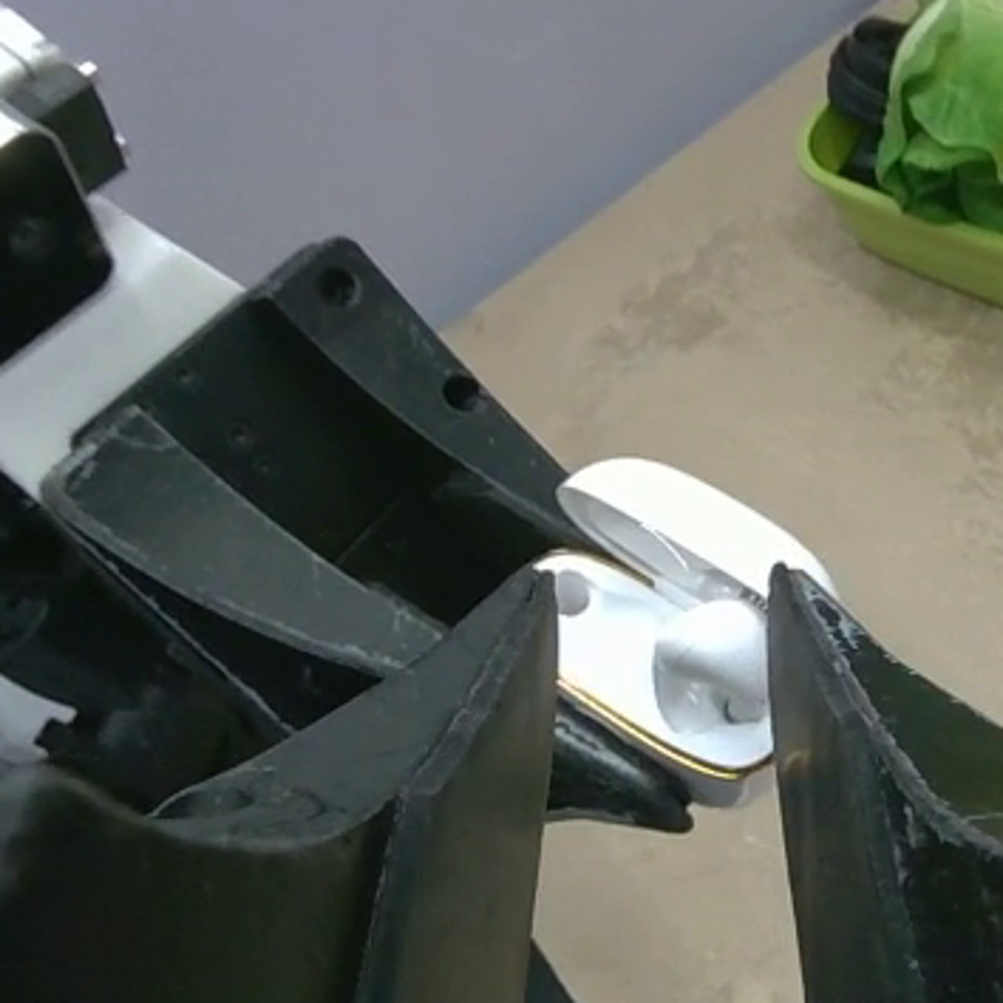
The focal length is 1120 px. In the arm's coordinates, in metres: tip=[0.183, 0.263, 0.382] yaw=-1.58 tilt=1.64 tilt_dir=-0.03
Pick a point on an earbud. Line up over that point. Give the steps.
Earbud: pixel (712, 650)
Where the gripper would land: (727, 711)
Offset right in the image: about 0.000 m
Offset up in the image: about 0.006 m
Image right, in the arm's axes = (cos(yaw), sin(yaw)) = (cos(-1.58), sin(-1.58)) = (-0.009, -1.000)
Image up, in the arm's axes = (-sin(yaw), cos(yaw)) = (1.000, -0.009)
Move = offset right * image right + offset up * image up = 0.000 * (-0.009, -1.000) + 0.006 * (1.000, -0.009) = (0.006, 0.000) m
New position = tip + move = (0.183, 0.263) + (0.006, 0.000) = (0.189, 0.263) m
Distance to move = sqrt(0.006^2 + 0.000^2) = 0.006 m
Already lined up (within 0.02 m)? 0.006 < 0.02, so yes
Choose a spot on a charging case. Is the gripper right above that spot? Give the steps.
Charging case: pixel (687, 545)
Where the gripper would land: (727, 711)
Offset right in the image: about -0.001 m
Offset up in the image: about 0.022 m
Image right, in the arm's axes = (cos(yaw), sin(yaw)) = (cos(-1.58), sin(-1.58)) = (-0.009, -1.000)
Image up, in the arm's axes = (-sin(yaw), cos(yaw)) = (1.000, -0.009)
Move = offset right * image right + offset up * image up = -0.001 * (-0.009, -1.000) + 0.022 * (1.000, -0.009) = (0.022, 0.001) m
New position = tip + move = (0.183, 0.263) + (0.022, 0.001) = (0.205, 0.264) m
Distance to move = sqrt(0.022^2 + 0.001^2) = 0.022 m
Lined up (within 0.02 m)? 0.022 >= 0.02, so no
